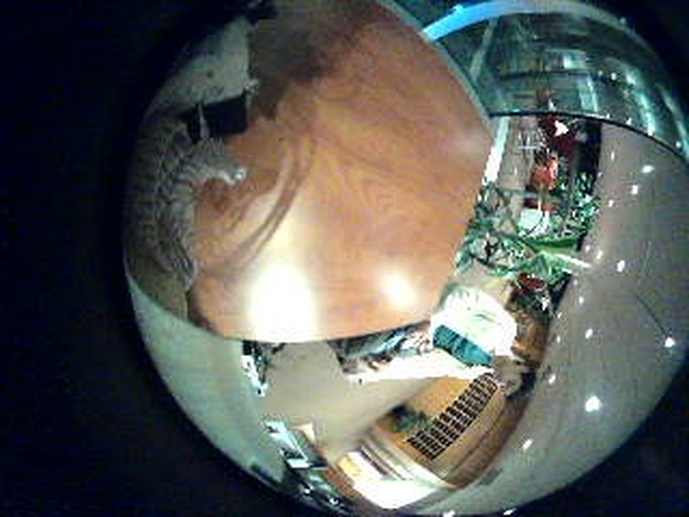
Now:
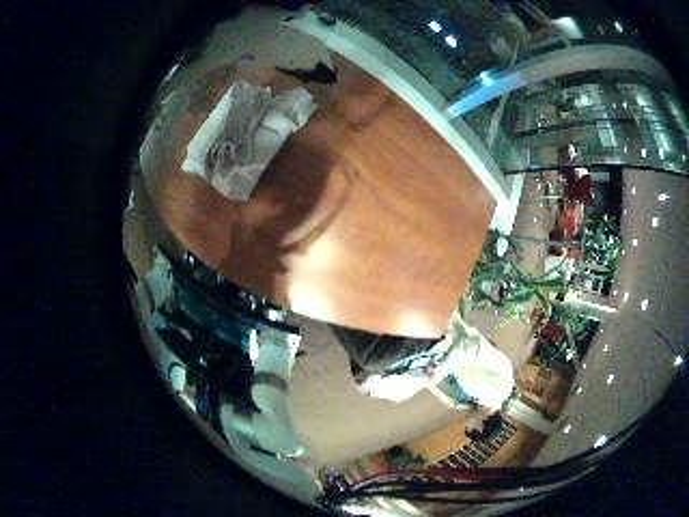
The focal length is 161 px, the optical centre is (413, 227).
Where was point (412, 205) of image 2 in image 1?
[373, 131]
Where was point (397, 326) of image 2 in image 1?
[374, 323]
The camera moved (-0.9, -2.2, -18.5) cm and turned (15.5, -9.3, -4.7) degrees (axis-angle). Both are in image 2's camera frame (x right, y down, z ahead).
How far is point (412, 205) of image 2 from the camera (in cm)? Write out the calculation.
In image 1: (373, 131)
Lens distortion: too large to triangulate
Depth by eye ≈ 43.2 cm
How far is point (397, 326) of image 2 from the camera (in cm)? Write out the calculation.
In image 1: (374, 323)
Lens distortion: too large to triangulate
Depth by eye ≈ 44.2 cm
